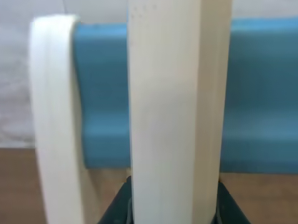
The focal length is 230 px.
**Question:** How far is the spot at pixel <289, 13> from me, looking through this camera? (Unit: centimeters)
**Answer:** 33 cm

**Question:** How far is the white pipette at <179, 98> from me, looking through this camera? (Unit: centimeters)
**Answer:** 5 cm

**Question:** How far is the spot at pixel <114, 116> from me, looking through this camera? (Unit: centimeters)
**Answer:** 9 cm

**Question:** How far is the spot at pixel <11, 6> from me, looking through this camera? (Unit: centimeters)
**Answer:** 40 cm

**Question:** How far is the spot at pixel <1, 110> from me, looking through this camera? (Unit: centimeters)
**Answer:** 48 cm

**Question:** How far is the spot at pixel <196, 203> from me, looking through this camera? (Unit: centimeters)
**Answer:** 6 cm

